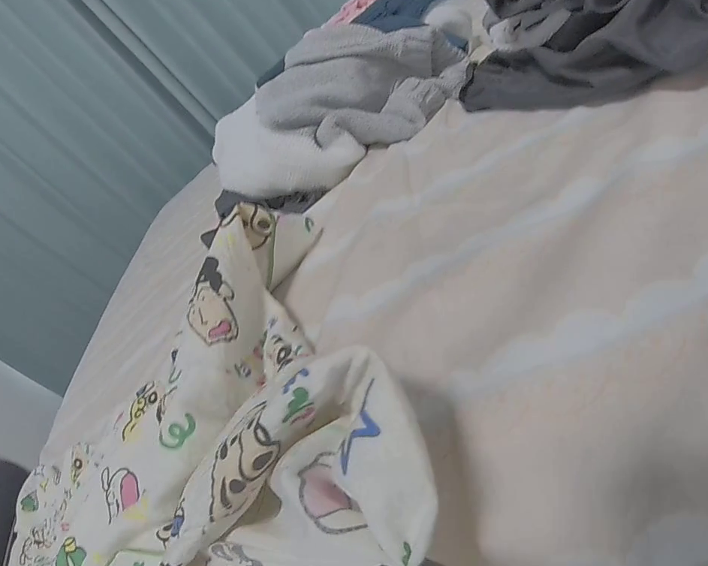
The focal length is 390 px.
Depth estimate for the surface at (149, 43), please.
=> 1.134 meters.
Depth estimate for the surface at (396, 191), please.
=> 0.277 meters.
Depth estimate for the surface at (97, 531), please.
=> 0.173 meters.
